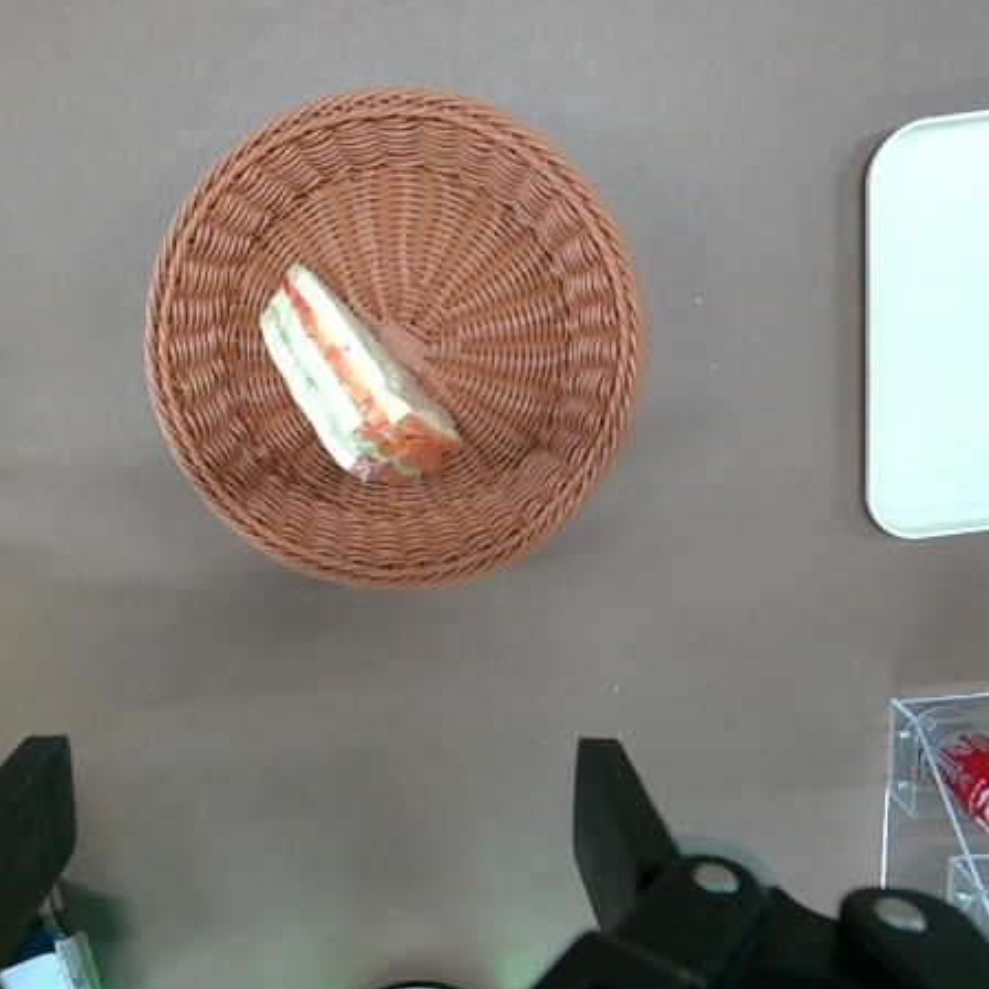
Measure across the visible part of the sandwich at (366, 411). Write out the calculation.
True size ~ 14.2 cm
Opposite edges: (267, 304), (424, 474)
Apparent size = sqrt((424 - 267)**2 + (474 - 304)**2) = 231 px
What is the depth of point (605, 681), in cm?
60.9
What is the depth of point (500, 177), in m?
0.504
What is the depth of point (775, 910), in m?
0.102
